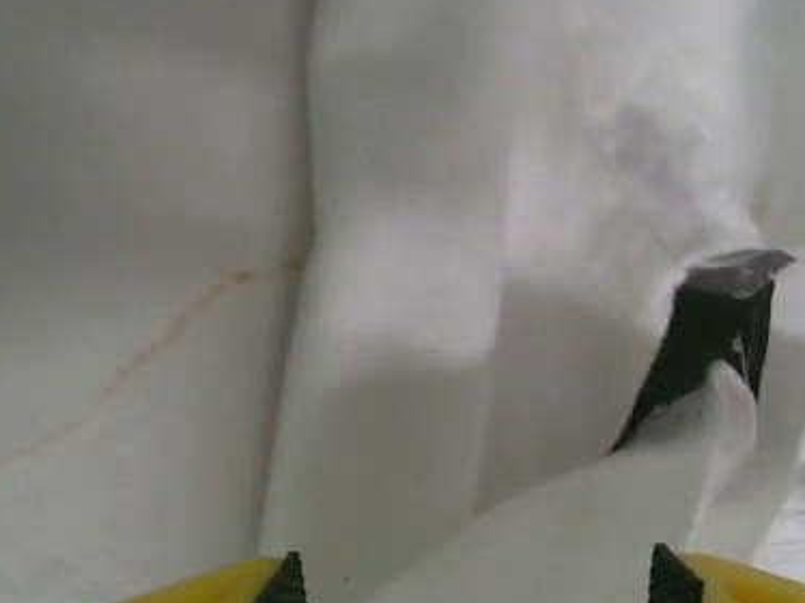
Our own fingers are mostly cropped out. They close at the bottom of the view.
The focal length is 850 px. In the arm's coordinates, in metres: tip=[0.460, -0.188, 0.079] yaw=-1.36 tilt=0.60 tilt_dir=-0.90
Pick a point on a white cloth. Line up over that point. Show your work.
White cloth: at (636, 9)
Where the gripper would land: (298, 440)
Offset right in the picture ≈ 0.067 m
Offset up in the picture ≈ 0.071 m
Picture right, in the arm's axes = (cos(yaw), sin(yaw)) = (cos(-1.36), sin(-1.36)) = (0.209, -0.978)
Picture up, in the arm's axes = (-sin(yaw), cos(yaw)) = (0.978, 0.209)
Move = offset right × picture right + offset up × picture up = 0.067 × (0.209, -0.978) + 0.071 × (0.978, 0.209) = (0.083, -0.051) m
Target = tip + move = (0.460, -0.188) + (0.083, -0.051) = (0.543, -0.239) m
Distance to move = √(0.083² + (-0.051)²) = 0.097 m
Lined up before moving (within 0.02 m)? 0.097 ≥ 0.02, so no
